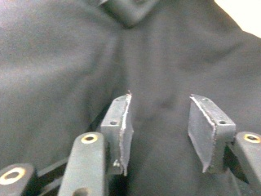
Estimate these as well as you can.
What's the range from the camera to the black garment at column 52, row 81?
14.6 cm.
Is the spot at pixel column 222, row 135 in excess of 14 cm from the lens?
No.
Measured from the camera, is the spot at pixel column 68, row 86 farther than the spot at pixel column 28, row 117?
Yes.
What's the camera's distance to the spot at pixel column 89, row 162?
6.0 cm.
